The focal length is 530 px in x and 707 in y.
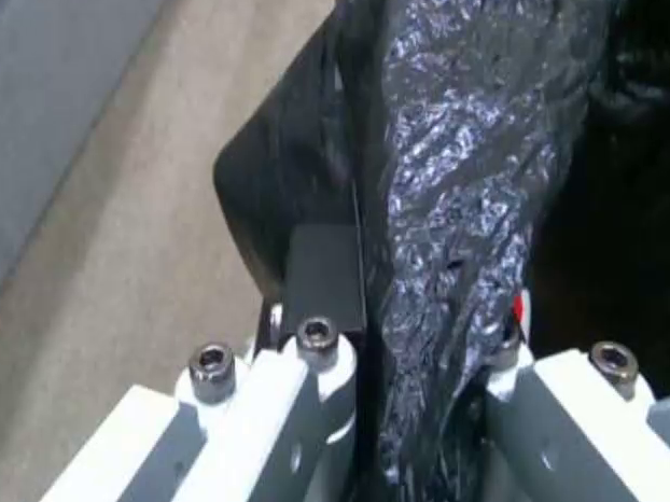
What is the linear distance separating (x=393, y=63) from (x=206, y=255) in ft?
1.545

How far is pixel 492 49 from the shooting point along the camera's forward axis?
0.114 meters

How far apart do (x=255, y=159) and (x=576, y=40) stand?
0.287 feet

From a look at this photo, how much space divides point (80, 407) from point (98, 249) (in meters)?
0.131

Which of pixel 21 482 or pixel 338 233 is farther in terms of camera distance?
pixel 21 482

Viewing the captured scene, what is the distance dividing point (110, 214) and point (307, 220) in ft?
1.660

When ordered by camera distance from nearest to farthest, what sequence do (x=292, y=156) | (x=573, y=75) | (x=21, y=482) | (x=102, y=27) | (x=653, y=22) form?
(x=573, y=75), (x=292, y=156), (x=653, y=22), (x=21, y=482), (x=102, y=27)

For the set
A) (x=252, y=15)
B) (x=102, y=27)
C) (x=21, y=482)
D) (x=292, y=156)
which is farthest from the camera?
(x=252, y=15)

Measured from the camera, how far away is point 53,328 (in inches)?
20.80

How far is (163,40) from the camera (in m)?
0.696

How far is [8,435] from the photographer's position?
0.487 metres

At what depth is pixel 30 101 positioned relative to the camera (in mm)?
515

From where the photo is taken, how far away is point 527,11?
0.385 ft

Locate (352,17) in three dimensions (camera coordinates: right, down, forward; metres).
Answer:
(0.005, -0.044, 0.130)

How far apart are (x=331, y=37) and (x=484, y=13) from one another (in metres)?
0.040

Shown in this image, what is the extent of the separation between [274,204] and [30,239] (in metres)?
0.523

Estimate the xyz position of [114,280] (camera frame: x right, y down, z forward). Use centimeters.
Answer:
(-22.9, 2.2, 55.0)

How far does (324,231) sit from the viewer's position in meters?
0.123

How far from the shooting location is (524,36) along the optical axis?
0.379 feet

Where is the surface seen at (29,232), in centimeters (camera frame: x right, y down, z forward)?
(-32.9, -1.6, 56.5)

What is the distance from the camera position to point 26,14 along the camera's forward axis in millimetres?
480

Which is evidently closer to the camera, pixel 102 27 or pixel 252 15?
pixel 102 27

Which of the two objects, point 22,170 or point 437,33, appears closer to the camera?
point 437,33
